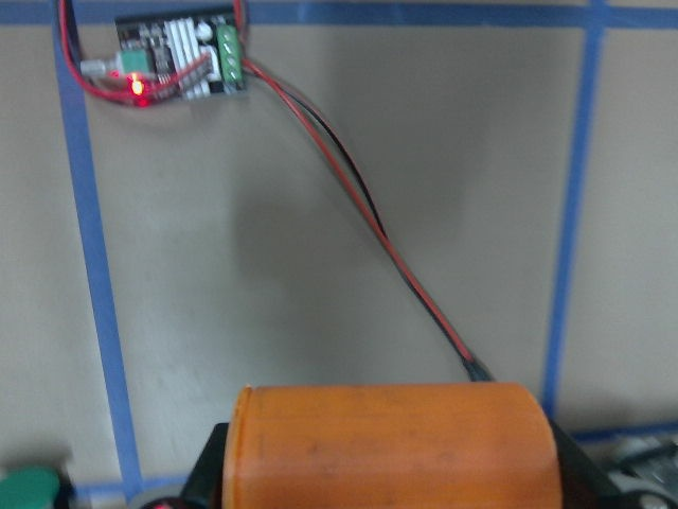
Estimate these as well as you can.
how far away is the point at x=233, y=98 from the camera in this shot
Roughly is fine. Answer in a sentence.
Answer: By my estimate, the point at x=233, y=98 is 0.22 m from the camera.
How far off is the point at x=109, y=122 from whoever took this picture? Roughly is fine. Answer in a sentence.
Answer: In this image, the depth of the point at x=109, y=122 is roughly 0.22 m.
Give an estimate of the distance between the point at x=233, y=98 and the point at x=109, y=122. Roughly is fine. Answer in a sentence.
Answer: A straight line from the point at x=233, y=98 to the point at x=109, y=122 would be 0.06 m long.
